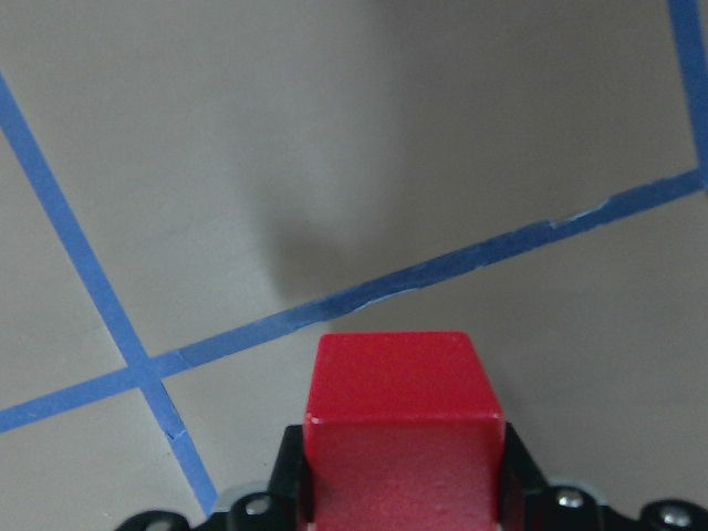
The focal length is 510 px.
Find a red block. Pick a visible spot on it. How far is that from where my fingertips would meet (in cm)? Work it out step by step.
Where the fingertips would meet: at (396, 450), depth ≈ 16.0 cm
Red block: at (404, 419), depth ≈ 13.3 cm
Ahead = object depth - fingertip depth = 13.3 - 16.0 = -2.7 cm
Right of the fingertips ≈ 0.0 cm
Down from the fingertips ≈ -1.8 cm
Straight-line distance = √(ahead² + right² + down²) = √((-2.7)² + 0.0² + (-1.8)²) = 3.2 cm
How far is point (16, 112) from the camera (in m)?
0.204
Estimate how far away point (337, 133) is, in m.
0.207
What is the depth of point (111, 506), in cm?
24.6
